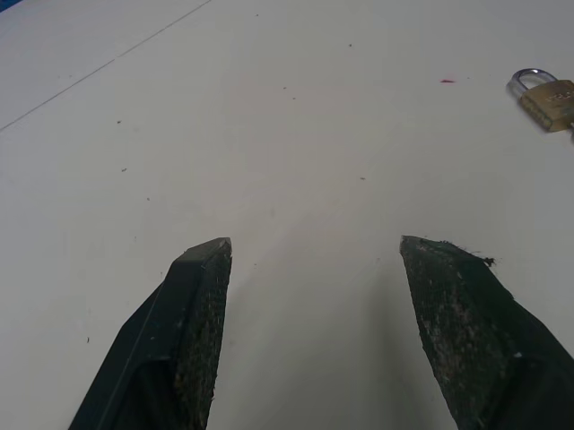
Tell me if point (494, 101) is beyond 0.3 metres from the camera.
no
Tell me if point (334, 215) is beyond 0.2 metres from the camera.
no
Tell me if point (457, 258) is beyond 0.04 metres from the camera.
yes
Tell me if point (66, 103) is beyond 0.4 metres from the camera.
no
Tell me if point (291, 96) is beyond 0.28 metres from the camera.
no
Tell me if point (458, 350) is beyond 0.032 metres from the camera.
yes
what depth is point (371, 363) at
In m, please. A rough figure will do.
0.11
